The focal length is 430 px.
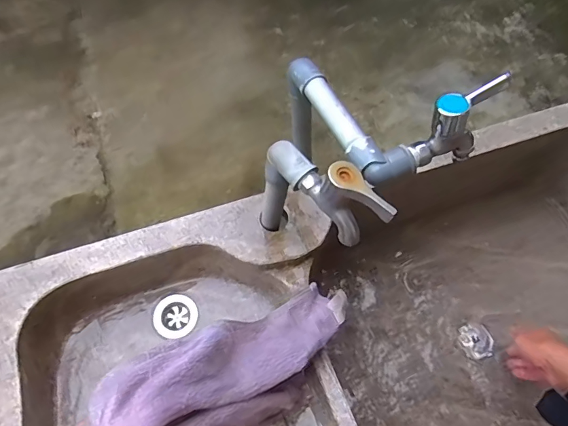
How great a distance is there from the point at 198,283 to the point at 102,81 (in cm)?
178.8

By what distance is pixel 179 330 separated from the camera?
0.59 meters

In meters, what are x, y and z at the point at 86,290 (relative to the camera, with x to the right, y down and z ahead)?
(-0.260, 0.102, 0.560)

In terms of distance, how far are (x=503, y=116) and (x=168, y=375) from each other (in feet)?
7.25

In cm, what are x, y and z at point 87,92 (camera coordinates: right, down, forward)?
(-94.1, -57.7, 203.4)

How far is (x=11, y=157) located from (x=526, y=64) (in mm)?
2506

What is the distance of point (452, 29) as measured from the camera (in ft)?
7.36

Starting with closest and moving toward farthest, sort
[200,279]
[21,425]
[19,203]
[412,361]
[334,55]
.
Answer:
[21,425] → [200,279] → [412,361] → [19,203] → [334,55]

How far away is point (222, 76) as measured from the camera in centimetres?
218.8

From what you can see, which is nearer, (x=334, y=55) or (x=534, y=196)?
(x=534, y=196)

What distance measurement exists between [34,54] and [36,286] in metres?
2.07

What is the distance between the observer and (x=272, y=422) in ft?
1.71

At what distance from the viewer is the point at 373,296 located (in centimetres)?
73.0

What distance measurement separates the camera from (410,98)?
206.0cm

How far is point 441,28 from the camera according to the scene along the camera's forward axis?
2238mm

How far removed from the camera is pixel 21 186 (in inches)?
71.06

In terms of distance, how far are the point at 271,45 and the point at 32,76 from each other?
1173 mm

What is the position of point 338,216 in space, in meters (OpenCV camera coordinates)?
(0.049, 0.003, 0.387)

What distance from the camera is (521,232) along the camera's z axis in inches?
31.61

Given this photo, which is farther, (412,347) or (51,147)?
(51,147)

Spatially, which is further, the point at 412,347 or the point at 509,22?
the point at 509,22

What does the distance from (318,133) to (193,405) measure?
173.5cm

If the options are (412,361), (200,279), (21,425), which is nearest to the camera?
(21,425)
